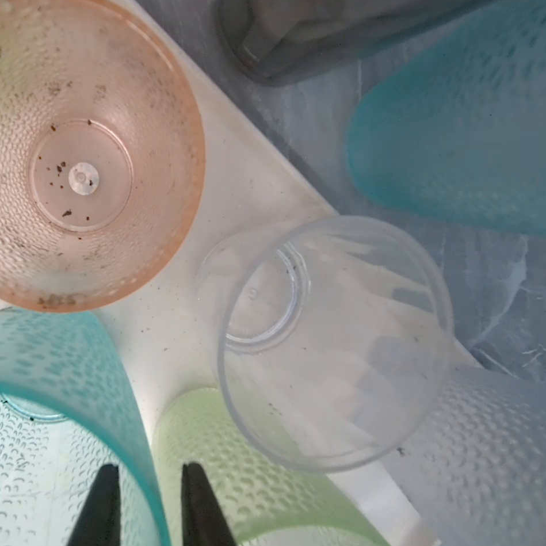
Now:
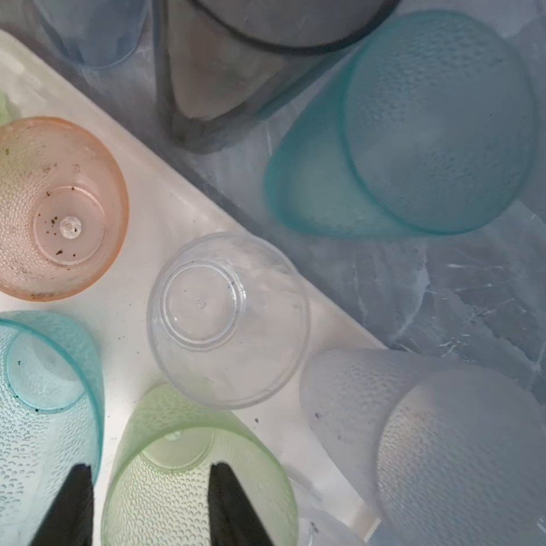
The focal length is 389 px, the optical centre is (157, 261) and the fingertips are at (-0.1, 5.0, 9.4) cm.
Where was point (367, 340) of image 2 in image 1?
[459, 354]
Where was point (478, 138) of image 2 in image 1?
out of view
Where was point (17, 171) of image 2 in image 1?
[12, 89]
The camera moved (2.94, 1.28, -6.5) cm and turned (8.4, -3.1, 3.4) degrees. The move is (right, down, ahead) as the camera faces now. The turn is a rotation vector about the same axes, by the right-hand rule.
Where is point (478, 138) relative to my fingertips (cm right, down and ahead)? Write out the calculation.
In image 1: out of view, so can't triangulate
Depth ≈ 15.0 cm
Right of the camera ≈ 12.5 cm
Down from the camera ≈ -4.5 cm
Offset = (right, down, depth) - fingertips = (12.5, -4.5, 15.0) - (-0.1, 5.0, 9.4) = (12.6, -9.5, 5.6) cm
If I closed now, would that point be between the fingertips? no
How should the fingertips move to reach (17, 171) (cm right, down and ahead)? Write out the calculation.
In image 1: (12, 89)
Lens distortion: small
Without the rotation = (12, 89) rotated by (-8.4, 3.1, -3.4) degrees = (34, 163)
Shift in x = 34 - 17 = 17 px
Pixels from centre = 34 - 157 = -123 px
Depth = (focal length * move right - pixels from centre * move ahead) / shift = (389 * 2.94 - (-123) * (-6.5)) / 17 = (1143.66 - 799.5) / 17 = 344.16 / 17 = 20.2 cm
Right of the camera ≈ -7.3 cm
Down from the camera ≈ -4.3 cm
Offset = (right, down, depth) - fingertips = (-7.3, -4.3, 20.2) - (-0.1, 5.0, 9.4) = (-7.2, -9.3, 10.8) cm
If I closed now, would that point be between the fingertips? no
